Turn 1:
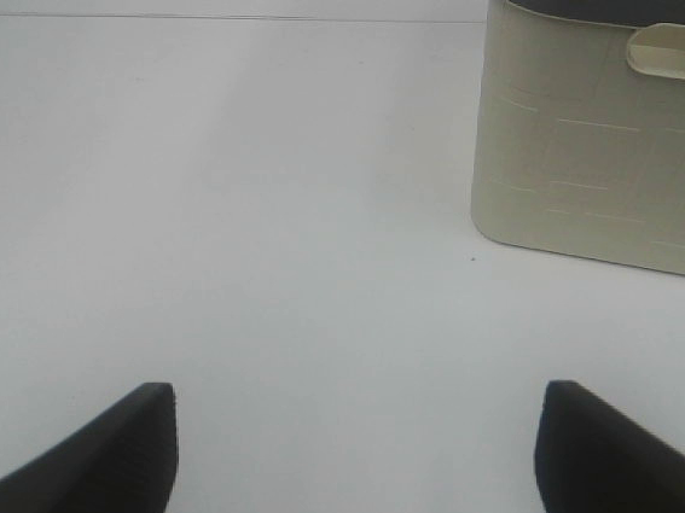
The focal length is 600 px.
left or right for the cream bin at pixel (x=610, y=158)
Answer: Right.
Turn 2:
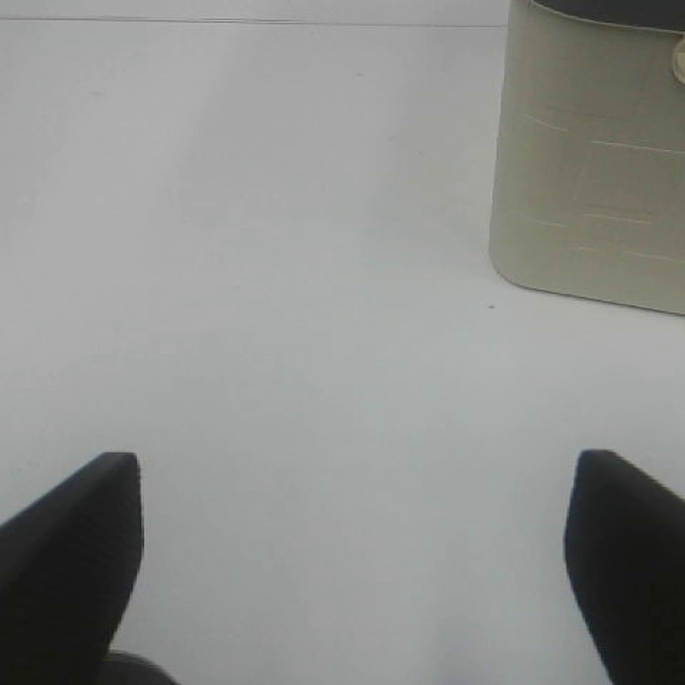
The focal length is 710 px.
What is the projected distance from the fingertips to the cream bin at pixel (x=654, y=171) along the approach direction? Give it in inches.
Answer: 10.2 inches.
